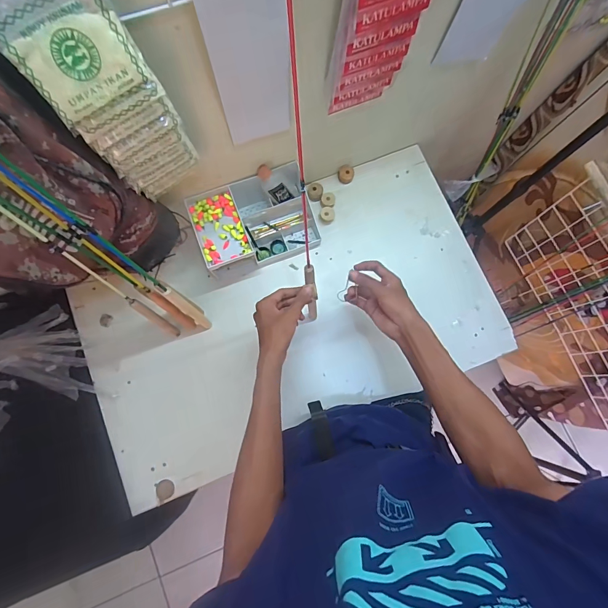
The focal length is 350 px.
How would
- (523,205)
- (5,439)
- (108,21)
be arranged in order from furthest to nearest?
(523,205) → (5,439) → (108,21)

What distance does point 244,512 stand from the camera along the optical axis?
399 mm

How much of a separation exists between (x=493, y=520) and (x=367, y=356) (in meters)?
0.45

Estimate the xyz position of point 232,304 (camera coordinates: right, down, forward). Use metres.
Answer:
(-0.160, 0.002, 0.790)

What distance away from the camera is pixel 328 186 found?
0.77 m

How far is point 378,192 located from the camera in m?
0.78

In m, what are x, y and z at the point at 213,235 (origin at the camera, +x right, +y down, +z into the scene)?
(-0.169, -0.129, 0.662)

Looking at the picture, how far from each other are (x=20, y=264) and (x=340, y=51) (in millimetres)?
454

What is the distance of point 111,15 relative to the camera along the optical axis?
0.31 meters

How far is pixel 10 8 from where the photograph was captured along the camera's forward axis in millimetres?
279

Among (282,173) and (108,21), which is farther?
(282,173)

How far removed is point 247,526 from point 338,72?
586mm

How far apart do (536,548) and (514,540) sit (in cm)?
1.4

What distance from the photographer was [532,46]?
0.54m

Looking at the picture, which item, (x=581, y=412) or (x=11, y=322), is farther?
(x=581, y=412)

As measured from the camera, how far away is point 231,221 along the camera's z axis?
2.192 feet

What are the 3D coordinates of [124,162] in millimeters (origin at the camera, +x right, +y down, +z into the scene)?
(-215, -168, 421)

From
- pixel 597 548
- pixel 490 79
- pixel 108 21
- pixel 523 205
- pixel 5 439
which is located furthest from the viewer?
pixel 523 205

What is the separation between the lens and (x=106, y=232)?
0.45 meters

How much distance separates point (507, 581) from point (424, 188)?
0.71 metres

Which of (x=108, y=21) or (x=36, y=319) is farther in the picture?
(x=36, y=319)

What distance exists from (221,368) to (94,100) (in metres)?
0.54

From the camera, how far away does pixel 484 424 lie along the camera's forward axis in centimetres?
43.2
